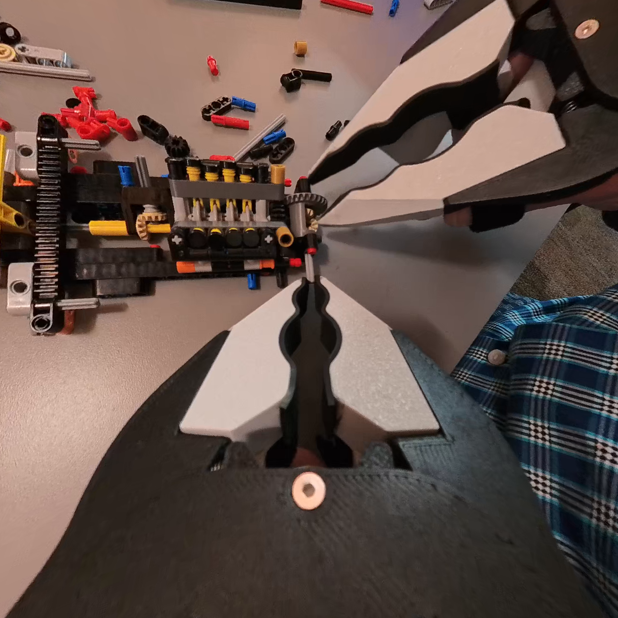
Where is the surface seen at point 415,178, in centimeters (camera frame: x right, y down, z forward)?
(4.7, -5.8, 11.6)

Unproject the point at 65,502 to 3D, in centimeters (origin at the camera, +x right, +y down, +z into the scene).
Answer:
(-10.2, 8.0, 11.2)

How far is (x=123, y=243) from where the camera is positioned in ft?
0.463

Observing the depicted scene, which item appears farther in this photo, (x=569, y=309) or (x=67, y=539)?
(x=569, y=309)

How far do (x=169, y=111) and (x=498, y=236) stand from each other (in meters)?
0.246

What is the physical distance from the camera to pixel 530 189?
96 millimetres

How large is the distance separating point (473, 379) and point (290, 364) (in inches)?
5.76

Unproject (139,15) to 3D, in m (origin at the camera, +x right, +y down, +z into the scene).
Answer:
(-0.116, -0.200, 0.180)

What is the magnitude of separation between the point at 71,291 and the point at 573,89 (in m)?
0.222

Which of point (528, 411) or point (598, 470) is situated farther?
point (528, 411)

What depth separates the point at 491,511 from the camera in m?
0.050

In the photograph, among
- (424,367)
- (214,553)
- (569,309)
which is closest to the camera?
(214,553)

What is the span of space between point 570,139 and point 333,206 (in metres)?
0.092

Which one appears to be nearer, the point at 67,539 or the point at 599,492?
the point at 67,539

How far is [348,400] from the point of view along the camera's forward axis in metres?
0.070

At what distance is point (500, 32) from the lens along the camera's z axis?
4.00 inches

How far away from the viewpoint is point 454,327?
6.84 inches

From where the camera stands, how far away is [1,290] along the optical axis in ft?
0.411

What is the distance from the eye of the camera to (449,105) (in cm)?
12.0

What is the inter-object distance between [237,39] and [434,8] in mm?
211

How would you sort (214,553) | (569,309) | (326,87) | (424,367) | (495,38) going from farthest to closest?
(326,87)
(569,309)
(495,38)
(424,367)
(214,553)

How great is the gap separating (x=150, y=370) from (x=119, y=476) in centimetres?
8.4

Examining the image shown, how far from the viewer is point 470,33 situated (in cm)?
10.6
